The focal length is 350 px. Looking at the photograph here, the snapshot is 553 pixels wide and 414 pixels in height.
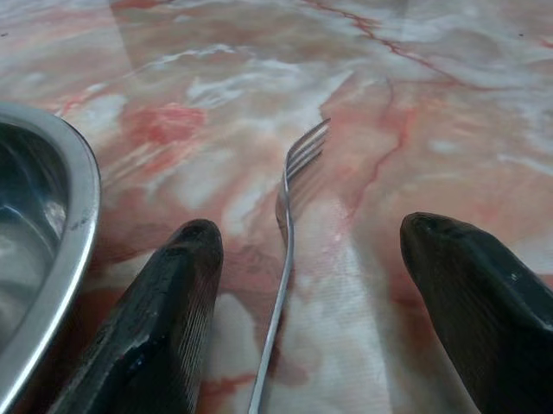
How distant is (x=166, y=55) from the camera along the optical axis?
0.283 metres

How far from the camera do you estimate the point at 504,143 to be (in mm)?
173

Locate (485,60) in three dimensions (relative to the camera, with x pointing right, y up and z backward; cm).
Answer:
(14.7, 10.0, -24.1)

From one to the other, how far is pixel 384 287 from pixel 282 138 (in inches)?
3.94

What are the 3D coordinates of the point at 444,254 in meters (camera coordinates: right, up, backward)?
(0.038, -0.012, -0.078)

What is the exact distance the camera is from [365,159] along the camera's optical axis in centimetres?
17.1

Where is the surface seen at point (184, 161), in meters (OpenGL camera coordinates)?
(-0.046, 0.022, -0.179)

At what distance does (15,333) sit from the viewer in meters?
0.070

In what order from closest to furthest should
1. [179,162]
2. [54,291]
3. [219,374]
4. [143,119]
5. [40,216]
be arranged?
1. [54,291]
2. [219,374]
3. [40,216]
4. [179,162]
5. [143,119]

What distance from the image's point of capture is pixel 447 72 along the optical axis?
23.2 cm

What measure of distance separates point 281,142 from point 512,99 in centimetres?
14.0

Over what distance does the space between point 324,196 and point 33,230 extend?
0.122 meters

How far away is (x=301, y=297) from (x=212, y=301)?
3.7cm

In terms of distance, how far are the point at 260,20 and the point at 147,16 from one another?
128 mm

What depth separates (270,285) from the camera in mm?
123

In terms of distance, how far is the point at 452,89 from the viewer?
0.215 metres

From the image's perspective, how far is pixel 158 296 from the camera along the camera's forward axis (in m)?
0.064

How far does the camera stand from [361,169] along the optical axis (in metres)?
0.165

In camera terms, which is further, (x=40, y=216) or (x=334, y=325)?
(x=40, y=216)

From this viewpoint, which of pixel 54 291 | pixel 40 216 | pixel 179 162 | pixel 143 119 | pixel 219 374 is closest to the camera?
pixel 54 291

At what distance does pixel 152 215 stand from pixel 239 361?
7.7 cm

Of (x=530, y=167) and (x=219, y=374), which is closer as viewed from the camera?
(x=219, y=374)

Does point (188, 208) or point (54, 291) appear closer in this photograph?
point (54, 291)
